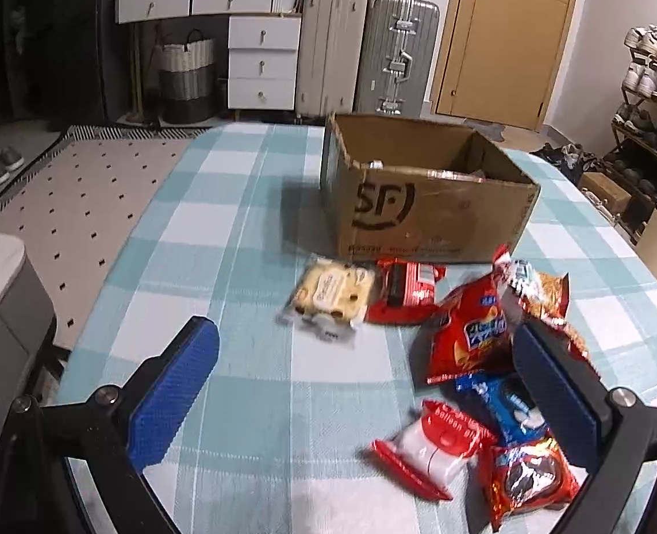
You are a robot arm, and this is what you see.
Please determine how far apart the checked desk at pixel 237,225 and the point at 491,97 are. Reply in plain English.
Estimated: 278.0 cm.
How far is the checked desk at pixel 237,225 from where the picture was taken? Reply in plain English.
About 45.4 cm from the camera.
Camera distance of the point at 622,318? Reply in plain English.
Roughly 36.6 cm from the viewpoint.
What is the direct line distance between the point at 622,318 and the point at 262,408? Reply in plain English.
They're about 46.8 cm apart.
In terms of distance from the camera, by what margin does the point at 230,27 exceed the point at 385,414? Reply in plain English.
Roughly 134.2 cm.
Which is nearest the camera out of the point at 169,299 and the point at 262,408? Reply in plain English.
It looks like the point at 262,408 is nearer.
